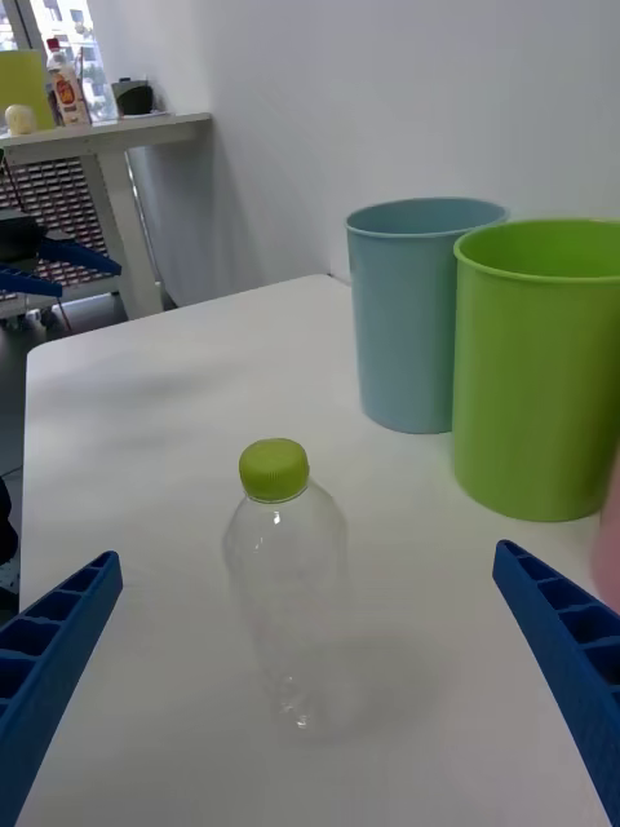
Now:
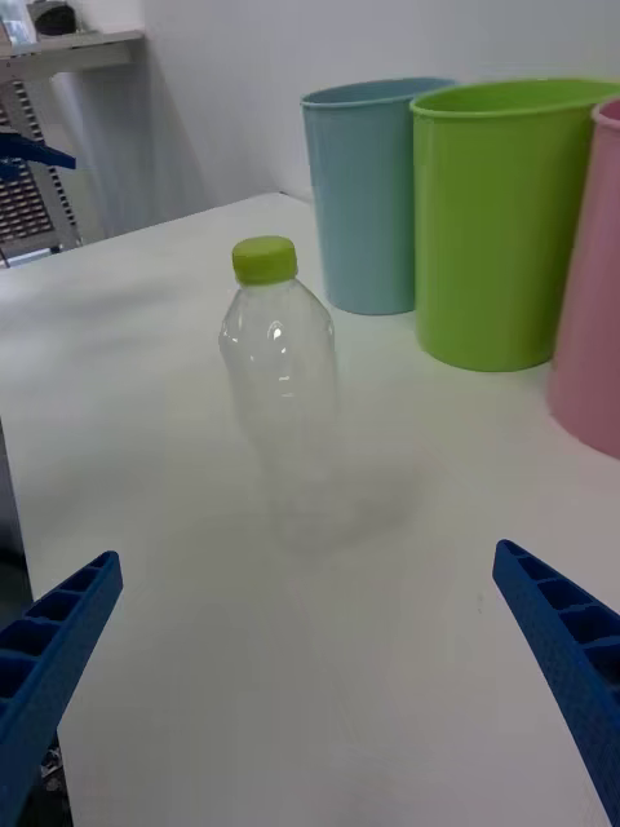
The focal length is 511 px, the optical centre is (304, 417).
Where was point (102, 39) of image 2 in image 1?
[174, 120]
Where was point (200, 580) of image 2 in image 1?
[192, 760]
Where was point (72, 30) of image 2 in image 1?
[148, 110]
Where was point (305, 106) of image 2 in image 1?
[348, 229]
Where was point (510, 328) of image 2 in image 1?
[552, 481]
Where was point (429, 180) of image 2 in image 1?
[470, 326]
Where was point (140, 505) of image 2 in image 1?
[143, 649]
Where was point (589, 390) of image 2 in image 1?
out of view
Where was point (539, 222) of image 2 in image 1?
[586, 383]
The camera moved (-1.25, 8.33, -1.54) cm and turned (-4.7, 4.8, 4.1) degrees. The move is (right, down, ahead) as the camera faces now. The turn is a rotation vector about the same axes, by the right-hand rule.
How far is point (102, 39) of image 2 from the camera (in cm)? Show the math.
In image 1: (174, 120)
Lens distortion: too large to triangulate
Depth ≈ 137.2 cm
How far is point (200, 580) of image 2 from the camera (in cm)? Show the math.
In image 1: (192, 760)
Lens distortion: too large to triangulate
Depth ≈ 33.6 cm
